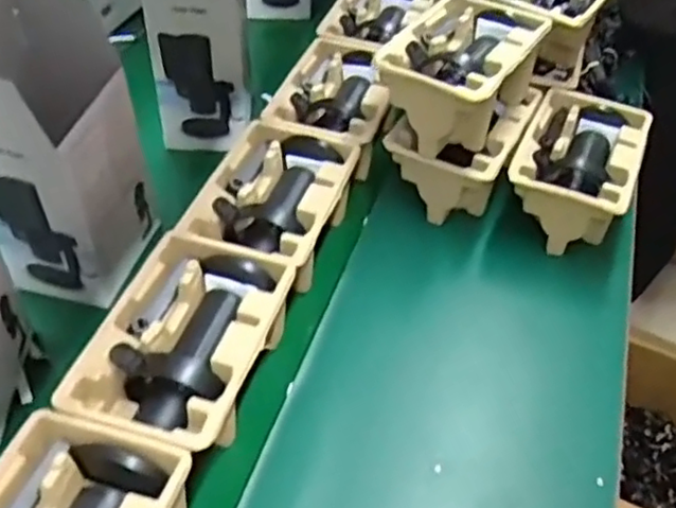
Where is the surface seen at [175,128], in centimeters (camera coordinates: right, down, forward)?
(-22.7, -17.4, 101.0)

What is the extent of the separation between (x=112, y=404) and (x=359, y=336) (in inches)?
10.82

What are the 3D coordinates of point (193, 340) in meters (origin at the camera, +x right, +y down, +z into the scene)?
(-0.143, 0.087, 0.702)

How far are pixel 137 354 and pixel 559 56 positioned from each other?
67.3 centimetres

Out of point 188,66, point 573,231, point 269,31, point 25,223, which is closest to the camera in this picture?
point 25,223

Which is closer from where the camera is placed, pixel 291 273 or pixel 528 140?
pixel 291 273

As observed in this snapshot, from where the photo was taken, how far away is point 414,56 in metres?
0.831

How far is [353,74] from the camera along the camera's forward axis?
3.436ft

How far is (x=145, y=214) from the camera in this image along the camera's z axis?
2.850 feet

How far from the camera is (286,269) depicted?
2.389ft

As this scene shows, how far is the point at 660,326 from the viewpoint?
193.9 centimetres

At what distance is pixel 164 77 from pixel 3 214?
0.998ft

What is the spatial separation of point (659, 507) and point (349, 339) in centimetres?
97.4

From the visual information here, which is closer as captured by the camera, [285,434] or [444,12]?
[285,434]

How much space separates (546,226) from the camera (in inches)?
34.13

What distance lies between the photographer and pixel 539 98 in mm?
952

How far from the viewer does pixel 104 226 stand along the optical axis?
787 mm

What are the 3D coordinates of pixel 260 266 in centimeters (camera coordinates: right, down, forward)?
(-8.1, 1.4, 74.4)

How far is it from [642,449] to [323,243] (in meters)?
0.957

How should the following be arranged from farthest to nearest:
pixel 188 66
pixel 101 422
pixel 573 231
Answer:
1. pixel 188 66
2. pixel 573 231
3. pixel 101 422

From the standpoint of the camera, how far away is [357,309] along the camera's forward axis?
815 mm

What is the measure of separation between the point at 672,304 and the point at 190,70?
150.9 cm

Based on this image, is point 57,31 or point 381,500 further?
point 57,31
